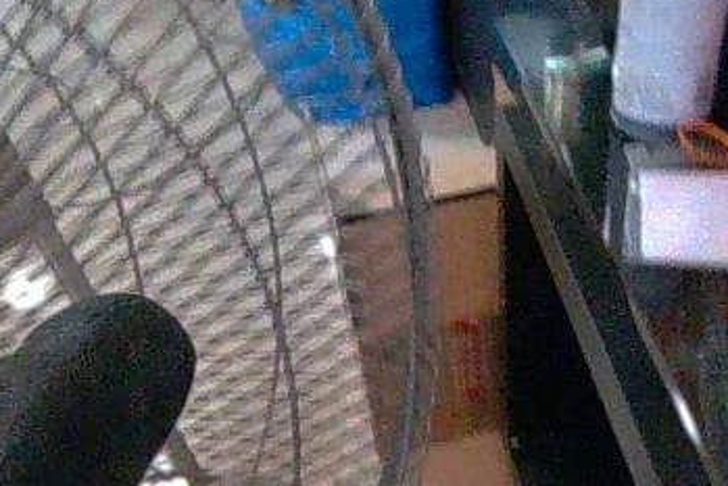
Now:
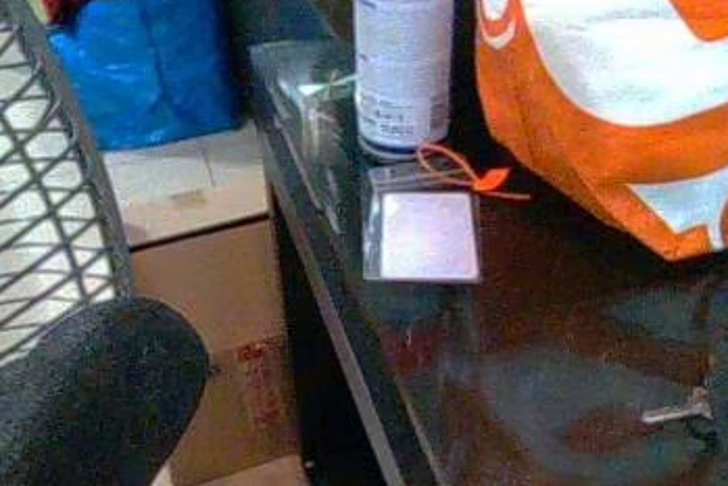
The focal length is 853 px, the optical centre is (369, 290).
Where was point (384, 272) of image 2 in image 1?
[645, 251]
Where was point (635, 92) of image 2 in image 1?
out of view
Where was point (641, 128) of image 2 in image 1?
out of view
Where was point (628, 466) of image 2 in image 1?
out of view
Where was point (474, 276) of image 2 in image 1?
out of view
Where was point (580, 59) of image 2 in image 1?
out of view
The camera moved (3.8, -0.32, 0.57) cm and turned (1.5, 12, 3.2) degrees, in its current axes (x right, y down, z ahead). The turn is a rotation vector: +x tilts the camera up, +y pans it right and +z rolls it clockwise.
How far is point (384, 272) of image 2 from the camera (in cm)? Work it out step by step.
Same point in image 1: (645, 251)
Lens distortion: small
With the camera's turn undone = (645, 251) rotated by (-1.5, -12, -3.2) degrees = (456, 265)
Disparity in x = 456 - 384 = 72 px
Pixels from centre = 456 - 369 = 87 px
Depth = (focal length * move right - pixels from centre * move ahead) / disparity = (853 * 3.8 - 87 * 0.57) / 72 = (3241.4 - 49.59) / 72 = 3191.81 / 72 = 44.3 cm
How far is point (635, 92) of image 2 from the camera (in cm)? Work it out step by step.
Same point in image 1: out of view, so can't triangulate
Estimated depth: about 39.3 cm
